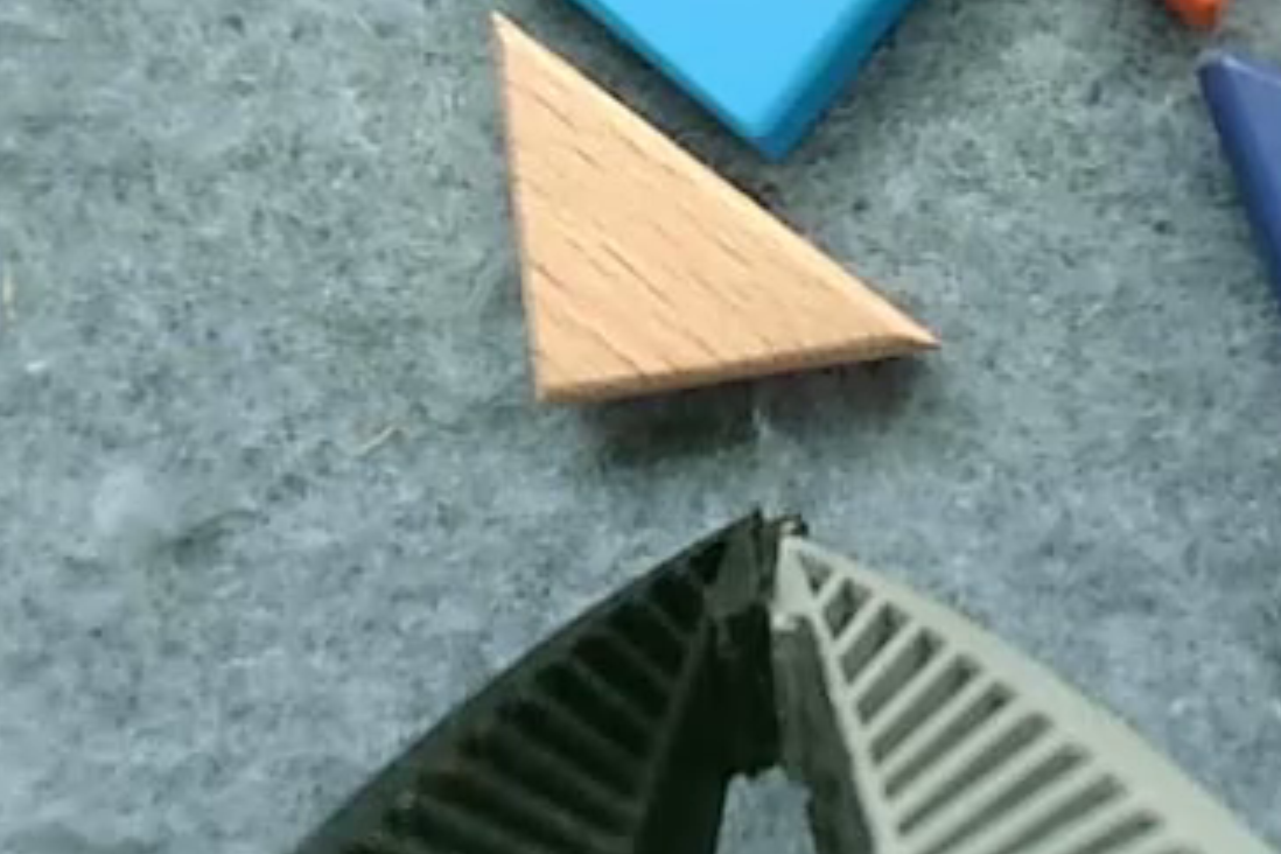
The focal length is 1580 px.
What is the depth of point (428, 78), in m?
0.148
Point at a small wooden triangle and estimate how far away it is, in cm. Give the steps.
Pixel: (666, 281)
Edges: (551, 401), (716, 179)
Apparent span = sqrt((716 - 551)^2 + (401 - 179)^2) = 277 px
True span ≈ 2.3 cm
Distance = focal length * true span / apparent span = 1580 * 2.3 / 277 = 13.1 cm
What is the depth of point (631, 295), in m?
0.133
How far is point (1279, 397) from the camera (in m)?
0.134
